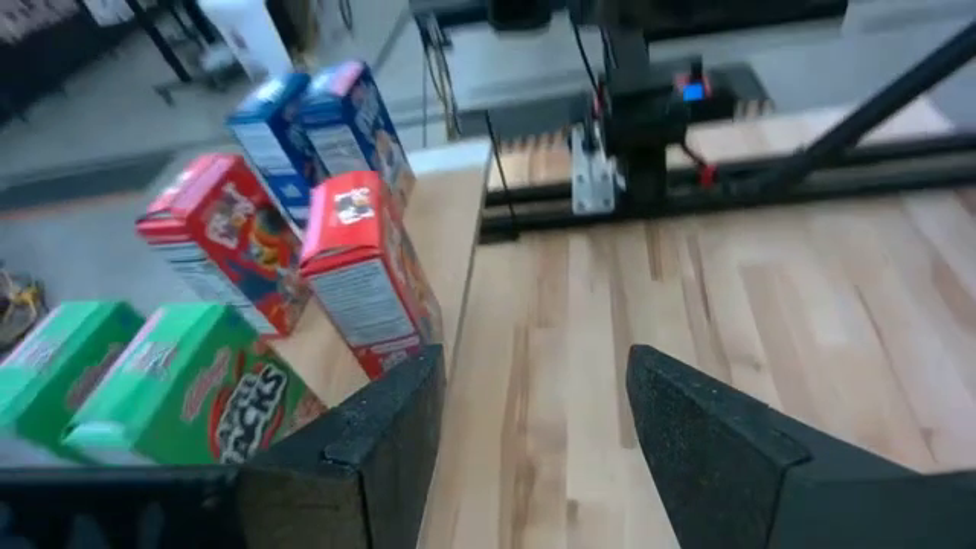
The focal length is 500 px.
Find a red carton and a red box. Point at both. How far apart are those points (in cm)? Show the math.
Red carton: pixel (363, 276), depth ≈ 23.8 cm
Red box: pixel (211, 223), depth ≈ 31.4 cm
Offset across the image ≈ 12.3 cm
Depth offset = 31.4 - 23.8 = 7.6 cm
Distance = √(offset across the image² + depth offset²) = √(12.3² + 7.6²) = 14.5 cm
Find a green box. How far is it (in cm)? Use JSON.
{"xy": [52, 371], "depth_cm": 22.3}
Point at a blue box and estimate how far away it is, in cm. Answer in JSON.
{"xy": [343, 115], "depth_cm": 37.3}
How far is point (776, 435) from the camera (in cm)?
6.6
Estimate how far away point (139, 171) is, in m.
3.090
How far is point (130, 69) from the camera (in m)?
4.649
